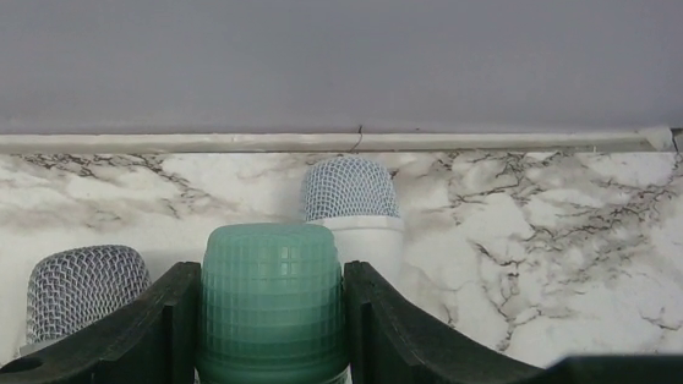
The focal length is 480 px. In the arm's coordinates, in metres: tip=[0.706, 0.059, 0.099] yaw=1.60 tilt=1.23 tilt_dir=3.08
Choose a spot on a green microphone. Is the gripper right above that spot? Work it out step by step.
Green microphone: at (271, 354)
Going straight down, the gripper lands at: (274, 273)
Offset right in the image ≈ -0.007 m
Offset up in the image ≈ -0.026 m
Image right, in the arm's axes = (cos(yaw), sin(yaw)) = (cos(1.60), sin(1.60)) = (-0.029, 1.000)
Image up, in the arm's axes = (-sin(yaw), cos(yaw)) = (-1.000, -0.029)
Move = offset right × image right + offset up × image up = -0.007 × (-0.029, 1.000) + (-0.026) × (-1.000, -0.029) = (0.026, -0.006) m
Target = tip + move = (0.706, 0.059) + (0.026, -0.006) = (0.732, 0.053) m
Length of the move = √(0.026² + (-0.006)²) = 0.027 m
Lined up (within 0.02 m)? 0.027 ≥ 0.02, so no
